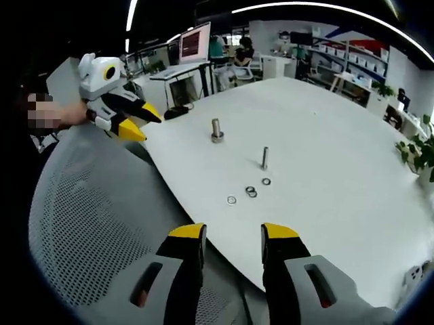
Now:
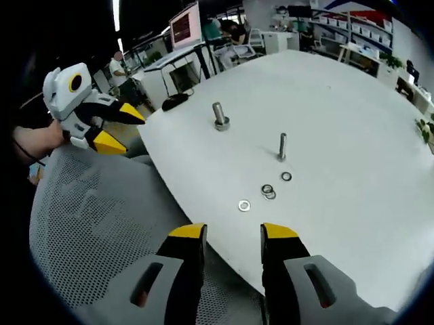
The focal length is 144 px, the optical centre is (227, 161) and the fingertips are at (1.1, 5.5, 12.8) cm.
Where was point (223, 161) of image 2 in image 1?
[216, 166]
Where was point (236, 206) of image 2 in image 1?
[224, 201]
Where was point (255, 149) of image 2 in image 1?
[242, 159]
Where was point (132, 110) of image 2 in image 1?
[152, 109]
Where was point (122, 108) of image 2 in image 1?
[144, 106]
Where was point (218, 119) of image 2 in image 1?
[215, 132]
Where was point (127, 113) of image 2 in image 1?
[149, 111]
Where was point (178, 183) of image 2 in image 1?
[176, 181]
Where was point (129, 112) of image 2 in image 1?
[151, 111]
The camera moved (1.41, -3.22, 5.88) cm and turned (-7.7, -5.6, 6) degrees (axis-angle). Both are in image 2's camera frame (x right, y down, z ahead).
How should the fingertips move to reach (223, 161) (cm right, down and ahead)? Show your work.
Match in image 1: (216, 166)
Lens distortion: small
With the camera's turn undone = (216, 166) rotated by (7.7, 5.6, -6) degrees = (230, 147)
Shift in y = 147 − 161 = -14 px
Pixels from centre = 147 − 161 = -14 px
Depth = (focal length × move down − pixels from centre × move ahead) ÷ shift = (144 × (-3.22) − (-14) × 5.88) ÷ (-14) = (-463.68 − (-82.32)) ÷ (-14) = -381.36 ÷ (-14) = 27.2 cm
Right of the camera = (x − centre x) × depth ÷ focal length = (223 − 227) × 27.2 ÷ 144 = -0.8 cm
Down from the camera = (y − centre y) × depth ÷ focal length = (161 − 161) × 27.2 ÷ 144 = 0.0 cm
Offset = (right, down, depth) − fingertips = (-0.8, 0.0, 27.2) − (1.1, 5.5, 12.8) = (-1.9, -5.5, 14.4) cm
If I closed now, would that point be between the fingertips? no
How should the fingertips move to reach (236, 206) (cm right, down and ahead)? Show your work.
Match in image 1: (224, 201)
Lens distortion: small
With the camera's turn undone = (224, 201) rotated by (7.7, 5.6, -6) degrees = (241, 180)
Shift in y = 180 − 206 = -26 px
Pixels from centre = 180 − 161 = 19 px
Depth = (focal length × move down − pixels from centre × move ahead) ÷ shift = (144 × (-3.22) − 19 × 5.88) ÷ (-26) = (-463.68 − 111.72) ÷ (-26) = -575.4 ÷ (-26) = 22.1 cm
Right of the camera ≈ 1.5 cm
Down from the camera ≈ 7.1 cm
Offset = (right, down, depth) − fingertips = (1.5, 7.1, 22.1) − (1.1, 5.5, 12.8) = (0.4, 1.6, 9.3) cm
If I closed now, would that point be between the fingertips? no
